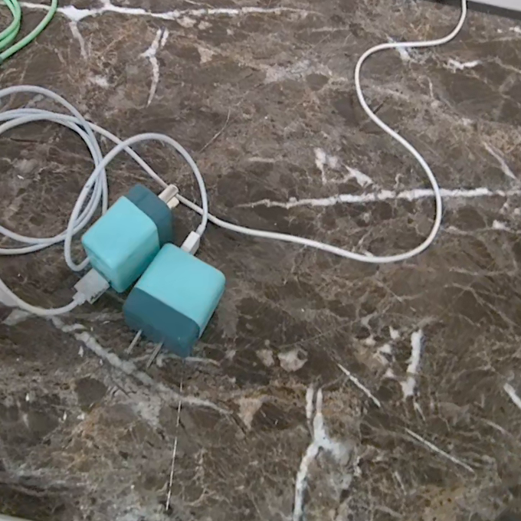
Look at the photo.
Query: Before I go further, how long is the plug located at x=129, y=231?
a: 0.050 metres
b: 0.083 metres
Result: a
Query: is the plug located at x=129, y=231 over 0.016 metres wide
a: No
b: Yes
Result: b
